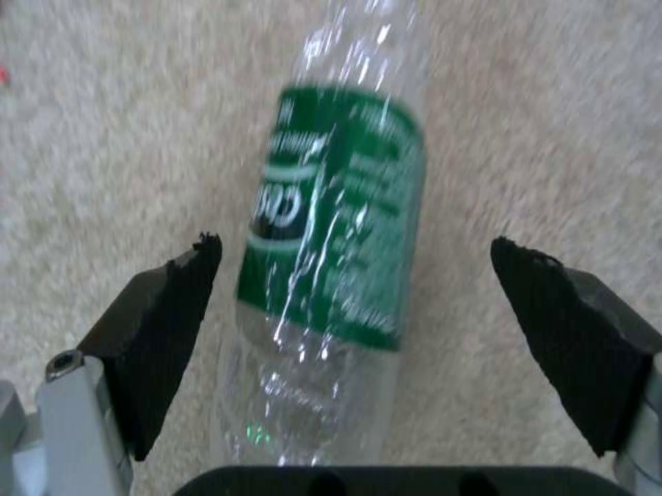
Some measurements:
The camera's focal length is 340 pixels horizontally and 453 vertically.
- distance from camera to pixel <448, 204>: 0.158 metres.
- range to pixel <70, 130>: 0.160 metres.
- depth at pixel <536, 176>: 0.162 metres.
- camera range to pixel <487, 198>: 0.159 metres.
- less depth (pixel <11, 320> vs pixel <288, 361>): Pixel <288, 361>.
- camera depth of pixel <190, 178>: 0.157 metres.
